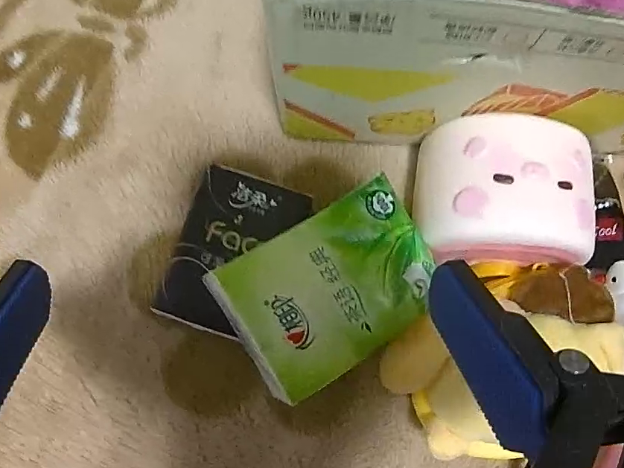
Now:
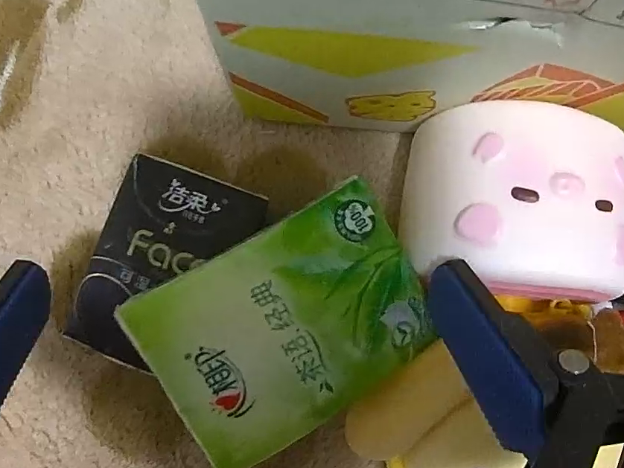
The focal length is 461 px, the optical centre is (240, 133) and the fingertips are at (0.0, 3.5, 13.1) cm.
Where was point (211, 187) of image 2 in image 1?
[269, 188]
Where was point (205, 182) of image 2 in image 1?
[264, 185]
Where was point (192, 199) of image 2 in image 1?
[255, 197]
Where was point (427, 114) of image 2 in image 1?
[429, 128]
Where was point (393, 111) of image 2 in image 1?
[403, 126]
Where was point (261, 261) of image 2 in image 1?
[315, 233]
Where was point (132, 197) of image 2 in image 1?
[208, 197]
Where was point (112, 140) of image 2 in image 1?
[180, 156]
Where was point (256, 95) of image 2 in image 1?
[302, 117]
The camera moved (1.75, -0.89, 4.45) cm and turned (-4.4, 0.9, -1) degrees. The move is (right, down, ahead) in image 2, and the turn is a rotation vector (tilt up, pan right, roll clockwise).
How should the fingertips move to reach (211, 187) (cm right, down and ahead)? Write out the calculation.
Same point in image 1: (269, 188)
Lens distortion: small
Corrected for the turn = (269, 188) rotated by (4.4, -0.9, 1) degrees = (261, 153)
Parallax in x = 261 - 211 = 50 px
Pixels from centre = 261 - 240 = 21 px
Depth = (focal length * move right - pixels from centre * move ahead) / parallax = (461 * 1.75 - 21 * 4.45) / 50 = (806.75 - 93.45) / 50 = 713.3 / 50 = 14.3 cm
Right of the camera = (x - centre x) * depth / focal length = (211 - 240) * 14.3 / 461 = -0.9 cm
Down from the camera = (y - centre y) * depth / focal length = (187 - 133) * 14.3 / 461 = 1.7 cm
From the fingertips = (right, down, depth) - fingertips = (-0.9, 1.7, 14.3) - (0.0, 3.5, 13.1) = (-0.9, -1.8, 1.2) cm
Between the fingers? no
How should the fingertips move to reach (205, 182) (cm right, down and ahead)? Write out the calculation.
Same point in image 1: (264, 185)
Lens distortion: small
Corrected for the turn = (264, 185) rotated by (4.4, -0.9, 1) degrees = (256, 150)
Parallax in x = 256 - 205 = 51 px
Pixels from centre = 256 - 240 = 16 px
Depth = (focal length * move right - pixels from centre * move ahead) / parallax = (461 * 1.75 - 16 * 4.45) / 51 = (806.75 - 71.2) / 51 = 735.55 / 51 = 14.4 cm
Right of the camera = (x - centre x) * depth / focal length = (205 - 240) * 14.4 / 461 = -1.1 cm
Down from the camera = (y - centre y) * depth / focal length = (182 - 133) * 14.4 / 461 = 1.5 cm
From the fingertips = (right, down, depth) - fingertips = (-1.1, 1.5, 14.4) - (0.0, 3.5, 13.1) = (-1.1, -2.0, 1.3) cm
Between the fingers? no
